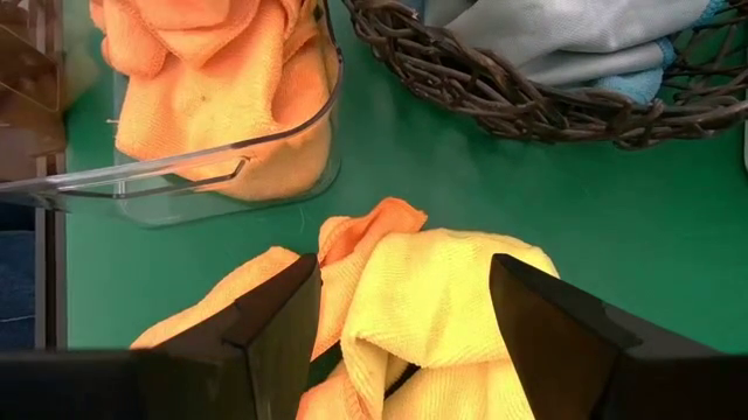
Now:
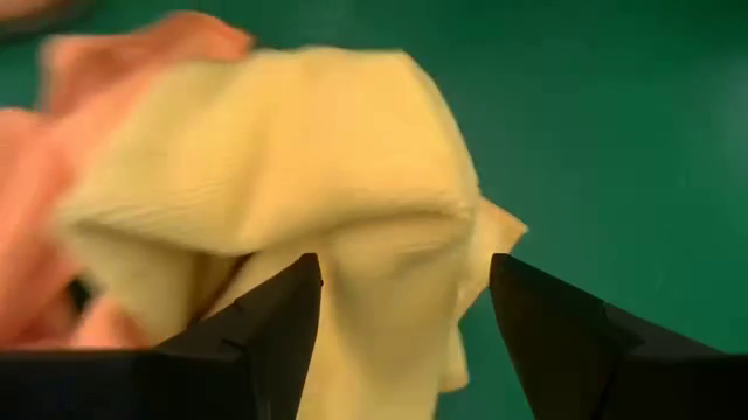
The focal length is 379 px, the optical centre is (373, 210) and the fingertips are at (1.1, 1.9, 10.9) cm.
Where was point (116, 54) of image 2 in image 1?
[357, 228]
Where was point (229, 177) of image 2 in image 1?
[428, 318]
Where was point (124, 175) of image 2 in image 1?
[376, 310]
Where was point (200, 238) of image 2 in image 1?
[409, 355]
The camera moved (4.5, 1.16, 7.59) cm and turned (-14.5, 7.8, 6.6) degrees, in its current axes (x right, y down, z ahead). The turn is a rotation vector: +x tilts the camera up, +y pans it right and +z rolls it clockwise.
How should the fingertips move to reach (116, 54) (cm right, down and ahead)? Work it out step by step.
Same point in image 1: (357, 228)
Lens distortion: small
Without the rotation = (357, 228) rotated by (14.5, -7.8, -6.6) degrees = (300, 135)
Parallax in x = 300 - 116 = 184 px
Pixels from centre = 300 - 373 = -73 px
Depth = (focal length * move right - pixels from centre * move ahead) / parallax = (379 * 4.5 - (-73) * 7.59) / 184 = (1705.5 - (-554.07)) / 184 = 2259.57 / 184 = 12.3 cm
Right of the camera: about -8.5 cm
Down from the camera: about -5.2 cm
From the fingertips = (right, down, depth) - fingertips = (-8.5, -5.2, 12.3) - (1.1, 1.9, 10.9) = (-9.6, -7.1, 1.4) cm
Between the fingers? no
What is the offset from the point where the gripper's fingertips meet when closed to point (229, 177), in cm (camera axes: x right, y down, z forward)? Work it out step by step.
Same point in image 1: (428, 318)
Lens distortion: small
Without the rotation = (428, 318) rotated by (14.5, -7.8, -6.6) degrees = (381, 215)
Parallax in x = 381 - 229 = 152 px
Pixels from centre = 381 - 373 = 8 px
Depth = (focal length * move right - pixels from centre * move ahead) / parallax = (379 * 4.5 - 8 * 7.59) / 152 = (1705.5 - 60.72) / 152 = 1644.78 / 152 = 10.8 cm
Right of the camera = (x - centre x) * depth / focal length = (229 - 373) * 10.8 / 379 = -4.1 cm
Down from the camera = (y - centre y) * depth / focal length = (177 - 210) * 10.8 / 379 = -0.9 cm
From the fingertips = (right, down, depth) - fingertips = (-4.1, -0.9, 10.8) - (1.1, 1.9, 10.9) = (-5.2, -2.8, -0.1) cm
Between the fingers? no
